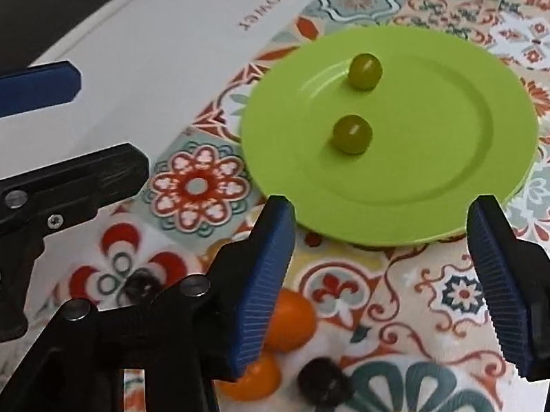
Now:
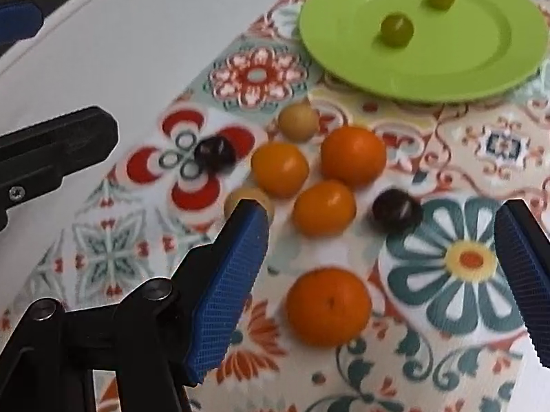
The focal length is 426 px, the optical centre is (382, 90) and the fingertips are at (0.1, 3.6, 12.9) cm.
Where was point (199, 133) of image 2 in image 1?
[135, 256]
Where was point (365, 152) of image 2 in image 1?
[291, 319]
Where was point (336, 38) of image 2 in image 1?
[280, 145]
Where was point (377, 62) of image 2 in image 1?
[324, 180]
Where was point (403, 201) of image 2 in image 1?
[329, 377]
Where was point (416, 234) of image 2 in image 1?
[348, 403]
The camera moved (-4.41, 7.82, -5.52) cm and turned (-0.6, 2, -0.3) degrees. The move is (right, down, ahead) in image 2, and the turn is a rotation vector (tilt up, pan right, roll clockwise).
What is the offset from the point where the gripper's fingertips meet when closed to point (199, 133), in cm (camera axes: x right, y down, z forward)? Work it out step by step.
Same point in image 1: (135, 256)
Lens distortion: too large to triangulate
Depth by eye ~ 28.7 cm
Right of the camera ~ -13.2 cm
Down from the camera ~ 3.1 cm
From the fingertips = (right, down, depth) - fingertips = (-13.2, 3.1, 28.7) - (0.1, 3.6, 12.9) = (-13.3, -0.5, 15.8) cm
Between the fingers? no
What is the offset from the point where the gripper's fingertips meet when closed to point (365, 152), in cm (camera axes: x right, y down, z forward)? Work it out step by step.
Same point in image 1: (291, 319)
Lens distortion: too large to triangulate
Depth by eye ~ 23.7 cm
Right of the camera = (x - centre x) * depth / focal length = (365 - 382) * 23.7 / 426 = -0.9 cm
Down from the camera = (y - centre y) * depth / focal length = (152 - 90) * 23.7 / 426 = 3.4 cm
From the fingertips = (right, down, depth) - fingertips = (-0.9, 3.4, 23.7) - (0.1, 3.6, 12.9) = (-1.0, -0.2, 10.8) cm
Between the fingers? no
